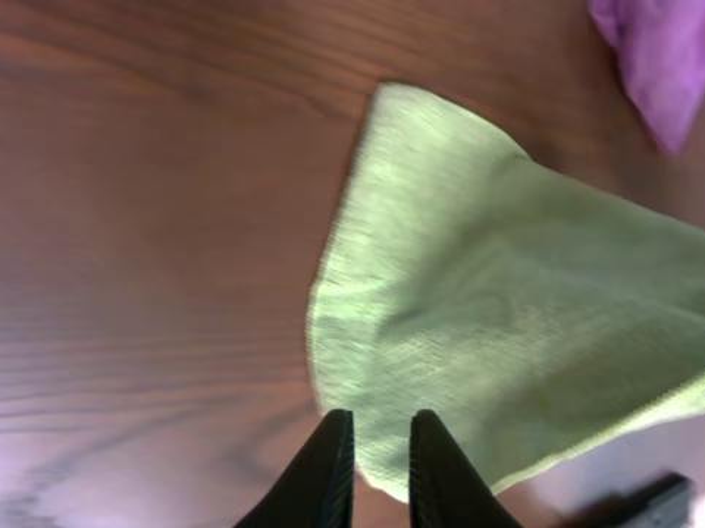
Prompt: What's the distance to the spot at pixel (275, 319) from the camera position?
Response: It's about 311mm away.

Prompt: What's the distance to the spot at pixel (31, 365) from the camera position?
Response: It's about 249mm away.

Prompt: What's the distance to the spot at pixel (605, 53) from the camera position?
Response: It's about 471mm away.

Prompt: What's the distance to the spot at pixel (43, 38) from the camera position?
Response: It's about 245mm away.

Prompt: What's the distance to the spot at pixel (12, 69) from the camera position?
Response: It's about 239mm away.

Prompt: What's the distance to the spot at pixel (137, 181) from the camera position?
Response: It's about 268mm away.

